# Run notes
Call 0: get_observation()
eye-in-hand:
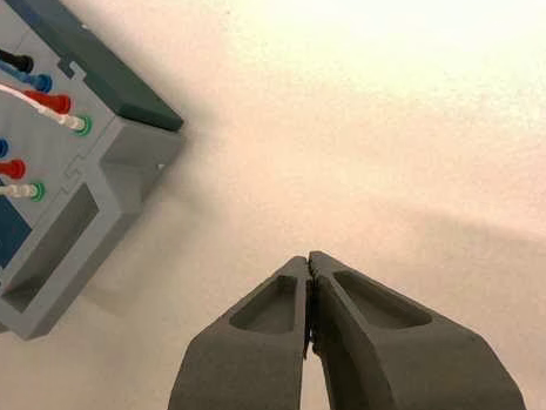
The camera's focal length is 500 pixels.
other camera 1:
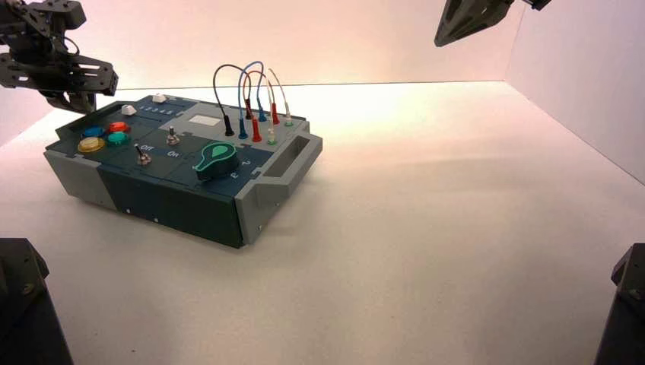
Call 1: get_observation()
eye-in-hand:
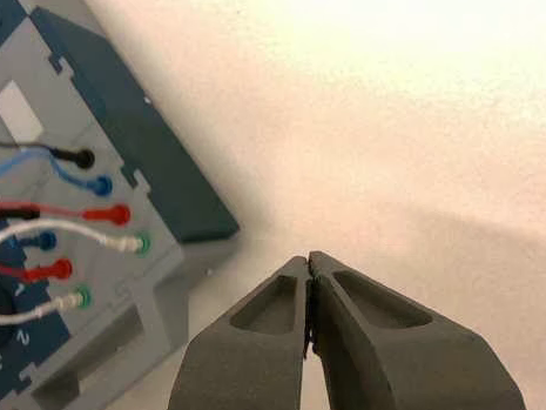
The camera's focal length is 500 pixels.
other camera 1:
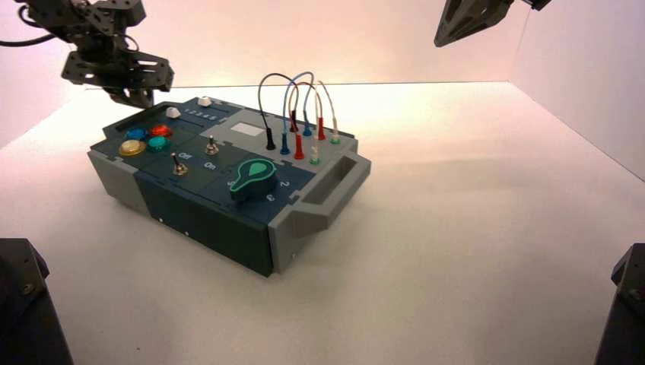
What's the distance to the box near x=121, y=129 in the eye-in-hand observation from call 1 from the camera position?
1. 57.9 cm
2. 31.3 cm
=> 2
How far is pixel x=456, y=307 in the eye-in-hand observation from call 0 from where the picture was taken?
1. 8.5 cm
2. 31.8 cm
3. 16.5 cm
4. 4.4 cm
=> 2
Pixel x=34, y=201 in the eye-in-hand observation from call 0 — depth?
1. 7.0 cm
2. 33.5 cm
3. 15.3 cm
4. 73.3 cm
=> 2
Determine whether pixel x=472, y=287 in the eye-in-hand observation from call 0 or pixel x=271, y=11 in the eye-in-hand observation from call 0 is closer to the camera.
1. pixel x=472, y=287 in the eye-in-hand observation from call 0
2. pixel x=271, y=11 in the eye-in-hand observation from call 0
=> 1
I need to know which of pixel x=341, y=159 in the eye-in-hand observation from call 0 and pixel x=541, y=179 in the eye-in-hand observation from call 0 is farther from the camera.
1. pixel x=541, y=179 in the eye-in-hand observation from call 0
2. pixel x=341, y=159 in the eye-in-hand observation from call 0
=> 2
